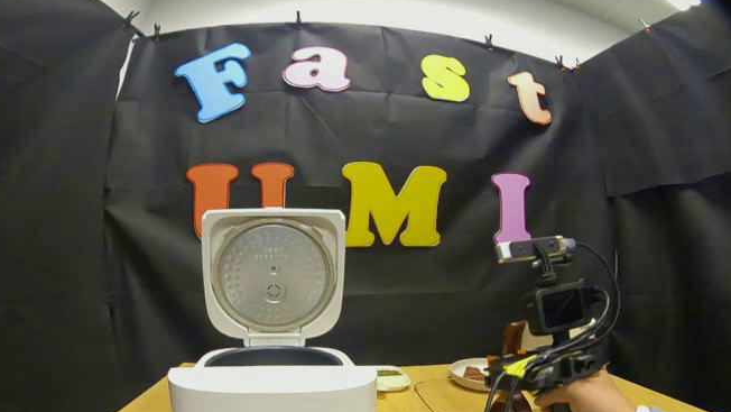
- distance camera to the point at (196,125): 1067 millimeters
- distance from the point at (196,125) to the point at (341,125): 472 millimeters
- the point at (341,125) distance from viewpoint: 1165 millimeters
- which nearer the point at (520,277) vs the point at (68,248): The point at (68,248)
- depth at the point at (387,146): 1183 millimeters
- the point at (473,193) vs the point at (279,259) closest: The point at (279,259)
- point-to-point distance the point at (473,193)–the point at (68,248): 1303 millimeters
